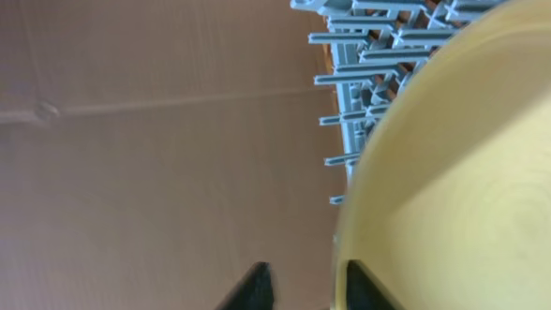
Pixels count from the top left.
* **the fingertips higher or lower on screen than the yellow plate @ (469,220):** lower
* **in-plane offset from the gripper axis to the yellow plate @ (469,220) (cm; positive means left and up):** (-6, 1)
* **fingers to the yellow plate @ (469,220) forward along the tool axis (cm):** 2
